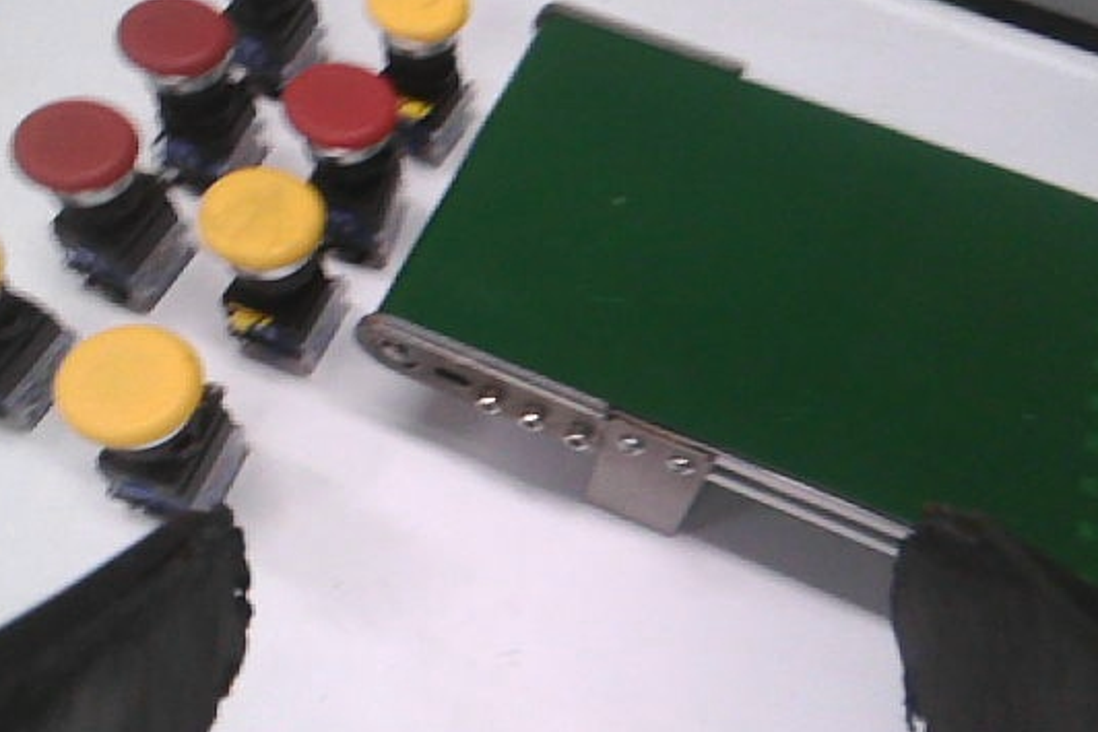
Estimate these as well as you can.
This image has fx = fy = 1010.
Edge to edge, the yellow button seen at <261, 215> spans 37 mm.
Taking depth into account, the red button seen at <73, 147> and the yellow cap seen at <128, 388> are 90 mm apart.
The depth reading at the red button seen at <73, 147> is 317 mm.
